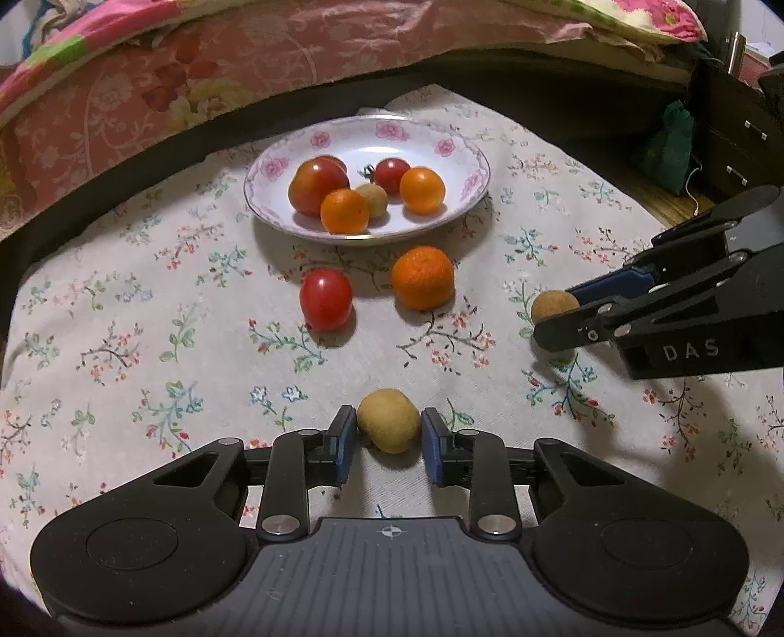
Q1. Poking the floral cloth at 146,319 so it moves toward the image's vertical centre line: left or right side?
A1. Left.

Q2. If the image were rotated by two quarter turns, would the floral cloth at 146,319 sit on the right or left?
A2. Right.

